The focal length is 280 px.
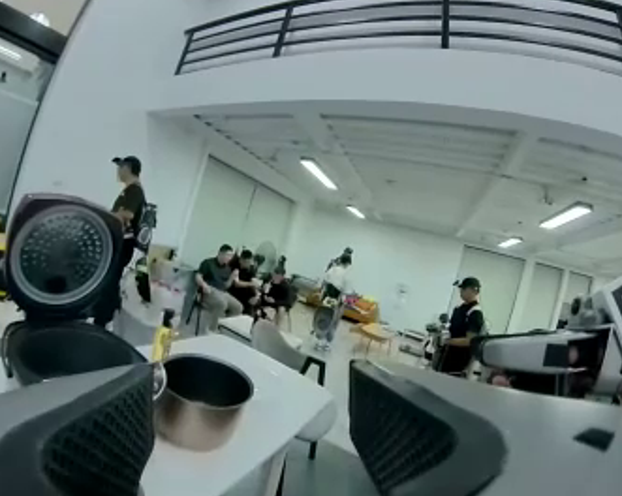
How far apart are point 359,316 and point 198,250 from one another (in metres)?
3.410

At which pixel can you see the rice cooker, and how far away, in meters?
(64, 354), 0.460 meters

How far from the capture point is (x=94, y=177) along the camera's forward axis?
2518 mm

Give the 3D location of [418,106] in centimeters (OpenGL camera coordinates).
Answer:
(74.8, 93.5, -177.3)

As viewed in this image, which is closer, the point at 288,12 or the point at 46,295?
the point at 46,295

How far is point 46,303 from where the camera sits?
1.447 feet

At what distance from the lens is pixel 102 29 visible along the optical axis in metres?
2.042

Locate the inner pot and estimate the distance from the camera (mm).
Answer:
(203, 399), 698 mm

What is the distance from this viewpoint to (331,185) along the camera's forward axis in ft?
14.095

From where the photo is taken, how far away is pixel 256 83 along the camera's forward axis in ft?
7.301

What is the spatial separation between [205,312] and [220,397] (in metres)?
3.064

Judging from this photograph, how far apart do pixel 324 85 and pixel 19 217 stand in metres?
2.129

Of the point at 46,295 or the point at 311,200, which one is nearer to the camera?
the point at 46,295

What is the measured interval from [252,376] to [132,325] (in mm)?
2249

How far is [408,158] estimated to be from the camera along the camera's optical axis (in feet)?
10.899

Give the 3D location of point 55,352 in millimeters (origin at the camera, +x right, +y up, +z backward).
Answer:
(-528, -238, -438)

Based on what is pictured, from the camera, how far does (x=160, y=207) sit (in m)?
3.426

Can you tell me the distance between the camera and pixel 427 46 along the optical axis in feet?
6.284
